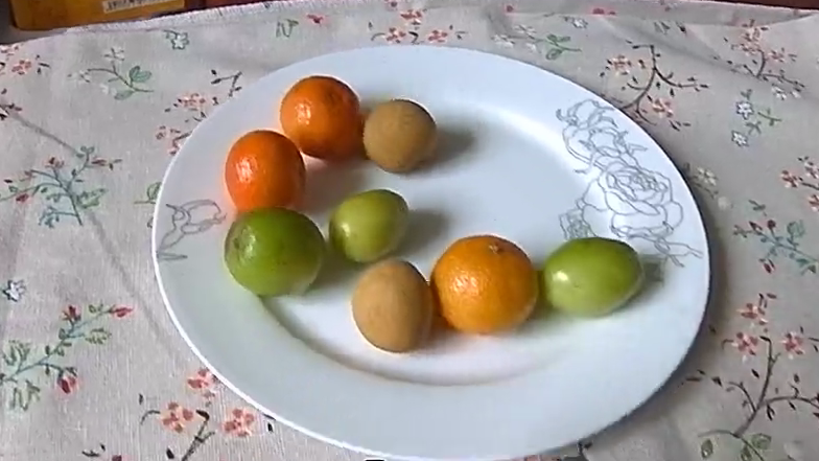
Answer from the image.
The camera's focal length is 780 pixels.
**In Hebrew reading order, which of the orange near column 485, row 278 or the larger glossy green round fruit near column 276, row 250 would be read last?**
the larger glossy green round fruit

**To move the view from the orange near column 485, row 278 over to the larger glossy green round fruit near column 276, row 250, should the frame pan right or left?**
left

**At the same range, which of the round white ceramic plate near column 537, row 160 or the larger glossy green round fruit near column 276, row 250 would return fewer points to a depth camera?**
the larger glossy green round fruit

**Would tapping the round white ceramic plate near column 537, row 160 from the left move it closer to the middle of the image?**
no

**Would lifting the round white ceramic plate near column 537, row 160 straight up in the picture leave it on the left side of the image?**
no

